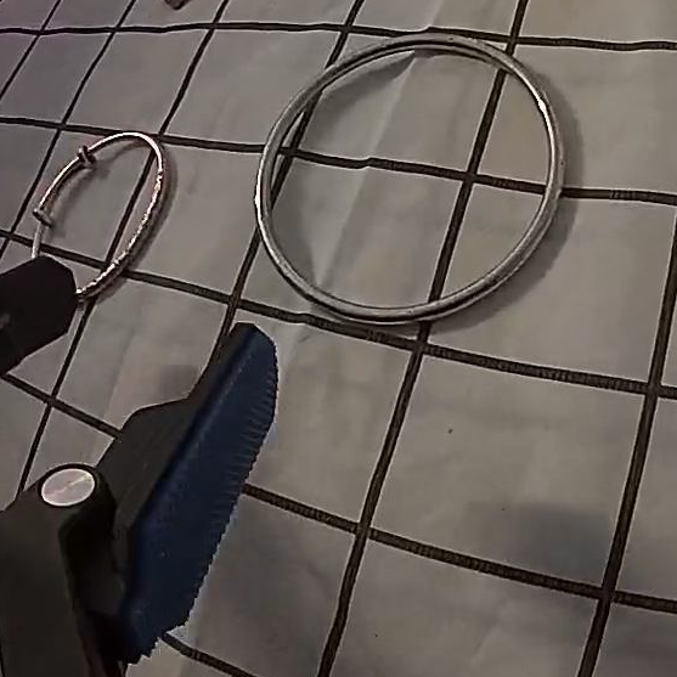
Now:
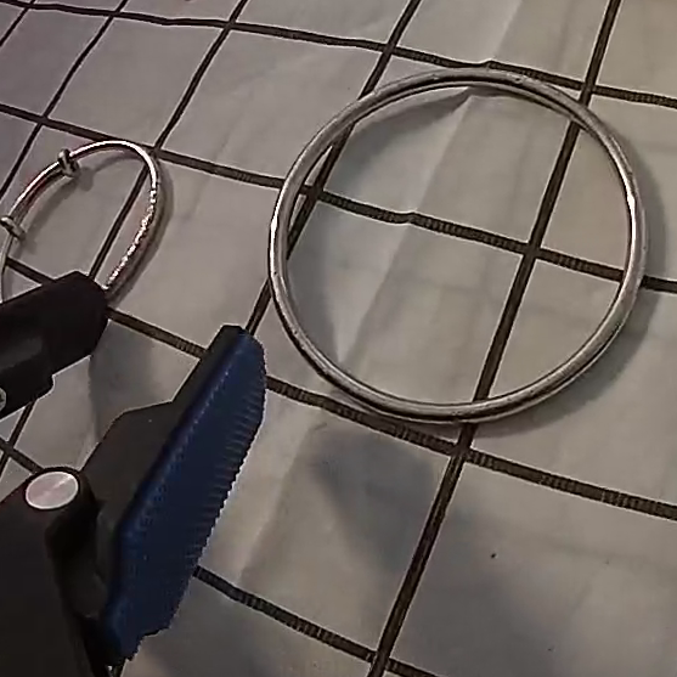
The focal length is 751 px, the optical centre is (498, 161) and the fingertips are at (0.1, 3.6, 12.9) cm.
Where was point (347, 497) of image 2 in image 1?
[328, 395]
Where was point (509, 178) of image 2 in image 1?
[449, 120]
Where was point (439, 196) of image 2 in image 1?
[392, 142]
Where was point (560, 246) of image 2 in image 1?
[493, 170]
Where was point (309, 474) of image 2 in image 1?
[297, 379]
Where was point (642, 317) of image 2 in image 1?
[564, 221]
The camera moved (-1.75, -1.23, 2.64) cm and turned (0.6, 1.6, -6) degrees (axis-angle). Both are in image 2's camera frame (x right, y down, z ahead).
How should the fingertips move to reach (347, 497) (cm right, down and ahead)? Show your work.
In image 1: (328, 395)
Lens distortion: too large to triangulate
Estimated depth ≈ 11.7 cm
Right of the camera ≈ -2.6 cm
Down from the camera ≈ 5.7 cm
Offset = (right, down, depth) - fingertips = (-2.6, 5.7, 11.7) - (0.1, 3.6, 12.9) = (-2.7, 2.1, -1.2) cm
Would the fingertips close on that exact spot? maybe
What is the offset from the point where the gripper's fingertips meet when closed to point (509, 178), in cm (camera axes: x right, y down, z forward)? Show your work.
In image 1: (449, 120)
Lens distortion: small
With the camera's turn undone = (449, 120) rotated by (-0.6, -1.6, 6) degrees = (432, 122)
Disparity in x = 432 - 509 = -77 px
Pixels from centre = 432 - 498 = -66 px
Depth = (focal length · move right - pixels from centre · move ahead) / disparity = (751 · (-1.75) - (-66) · 2.64) / (-77) = (-1314.25 - (-174.24)) / (-77) = -1140.01 / (-77) = 14.8 cm
Right of the camera = (x - centre x) · depth / focal length = (509 - 498) · 14.8 / 751 = 0.2 cm
Down from the camera = (y - centre y) · depth / focal length = (178 - 161) · 14.8 / 751 = 0.3 cm
Offset = (right, down, depth) - fingertips = (0.2, 0.3, 14.8) - (0.1, 3.6, 12.9) = (0.1, -3.3, 1.9) cm
Would the fingertips close on that exact spot? no
